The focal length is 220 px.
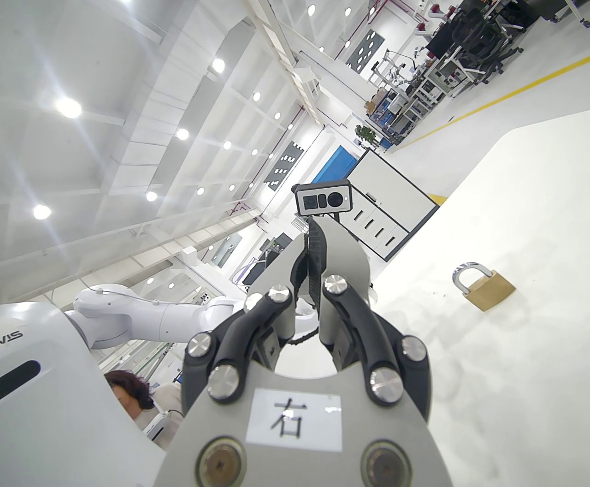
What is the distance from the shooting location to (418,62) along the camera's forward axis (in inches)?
207.42

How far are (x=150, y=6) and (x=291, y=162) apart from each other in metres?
4.686

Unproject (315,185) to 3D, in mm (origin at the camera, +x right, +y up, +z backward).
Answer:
(20, 55, -258)

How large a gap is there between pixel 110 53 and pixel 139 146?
1.160 meters

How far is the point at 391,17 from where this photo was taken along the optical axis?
5305mm

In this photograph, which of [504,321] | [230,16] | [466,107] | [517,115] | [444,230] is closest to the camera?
[504,321]

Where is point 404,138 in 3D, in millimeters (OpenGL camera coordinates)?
(2856, 2527, -5858)

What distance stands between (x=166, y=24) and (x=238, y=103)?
2013mm

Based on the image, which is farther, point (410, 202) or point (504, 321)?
point (410, 202)

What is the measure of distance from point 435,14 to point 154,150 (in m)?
6.407

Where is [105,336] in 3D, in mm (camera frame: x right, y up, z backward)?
(-462, -250, -474)

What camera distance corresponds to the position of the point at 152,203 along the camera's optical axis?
3.828 metres

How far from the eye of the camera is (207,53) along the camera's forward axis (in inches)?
113.30

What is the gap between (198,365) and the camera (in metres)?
0.066

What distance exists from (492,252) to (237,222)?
6.336 meters

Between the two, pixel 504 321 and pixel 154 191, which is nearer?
pixel 504 321

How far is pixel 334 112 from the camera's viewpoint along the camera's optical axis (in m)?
6.181

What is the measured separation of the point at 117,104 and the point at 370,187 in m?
3.089

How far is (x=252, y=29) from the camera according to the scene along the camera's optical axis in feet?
11.101

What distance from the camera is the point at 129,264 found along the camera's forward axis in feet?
12.383

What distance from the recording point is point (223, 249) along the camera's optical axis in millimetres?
6369

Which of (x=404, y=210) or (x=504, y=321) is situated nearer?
(x=504, y=321)

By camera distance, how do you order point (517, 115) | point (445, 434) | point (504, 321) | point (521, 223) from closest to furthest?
point (445, 434) → point (504, 321) → point (521, 223) → point (517, 115)
